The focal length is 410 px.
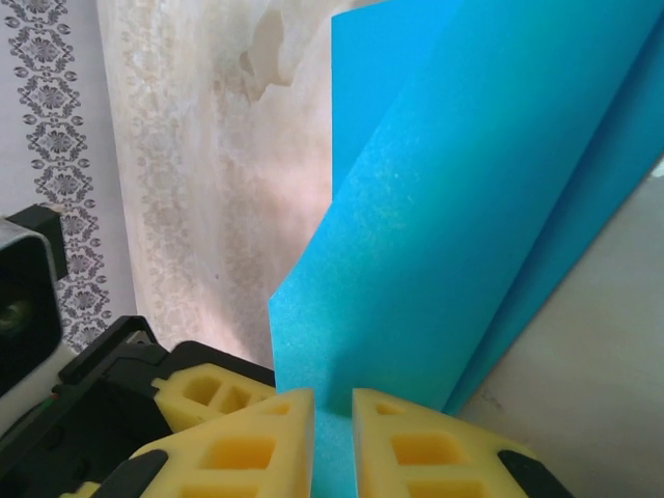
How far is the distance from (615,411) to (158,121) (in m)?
0.33

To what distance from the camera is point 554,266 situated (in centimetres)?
6.8

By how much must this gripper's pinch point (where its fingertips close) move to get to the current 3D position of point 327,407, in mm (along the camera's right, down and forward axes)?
(-2, 3, 7)

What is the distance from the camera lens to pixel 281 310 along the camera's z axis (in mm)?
101

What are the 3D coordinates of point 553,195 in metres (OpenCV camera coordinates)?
(0.036, -0.010, 0.067)

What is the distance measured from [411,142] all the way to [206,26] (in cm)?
16.2

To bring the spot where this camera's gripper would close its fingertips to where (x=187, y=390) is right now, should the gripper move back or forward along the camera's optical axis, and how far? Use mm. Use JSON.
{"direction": "forward", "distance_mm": 31}

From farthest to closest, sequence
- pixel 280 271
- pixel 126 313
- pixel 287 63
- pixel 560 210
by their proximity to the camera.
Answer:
pixel 126 313 → pixel 280 271 → pixel 287 63 → pixel 560 210

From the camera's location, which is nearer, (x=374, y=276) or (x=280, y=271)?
(x=374, y=276)

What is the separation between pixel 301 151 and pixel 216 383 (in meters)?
0.08

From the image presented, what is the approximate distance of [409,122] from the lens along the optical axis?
0.249 feet

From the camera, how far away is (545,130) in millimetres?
64

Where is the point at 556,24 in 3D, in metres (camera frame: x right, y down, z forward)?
(0.034, -0.034, 0.061)

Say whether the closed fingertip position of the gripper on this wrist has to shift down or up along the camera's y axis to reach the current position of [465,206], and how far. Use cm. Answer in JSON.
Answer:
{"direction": "up", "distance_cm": 4.4}

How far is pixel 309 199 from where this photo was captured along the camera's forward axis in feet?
0.44

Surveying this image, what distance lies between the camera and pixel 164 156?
0.31 meters

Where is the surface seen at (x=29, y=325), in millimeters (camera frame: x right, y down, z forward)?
(-71, 17, 94)

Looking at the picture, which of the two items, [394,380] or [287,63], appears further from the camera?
[287,63]

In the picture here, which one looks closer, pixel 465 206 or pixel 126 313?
pixel 465 206

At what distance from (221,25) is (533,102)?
0.16 meters

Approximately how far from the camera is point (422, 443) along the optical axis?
71 mm

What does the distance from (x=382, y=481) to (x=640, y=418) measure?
0.04 meters

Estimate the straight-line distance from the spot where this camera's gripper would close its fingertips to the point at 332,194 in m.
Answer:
0.06

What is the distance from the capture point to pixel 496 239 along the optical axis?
0.07 meters

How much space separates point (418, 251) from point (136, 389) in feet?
0.32

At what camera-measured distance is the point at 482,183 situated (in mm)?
71

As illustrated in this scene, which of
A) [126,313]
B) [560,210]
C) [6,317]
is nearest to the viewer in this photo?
[560,210]
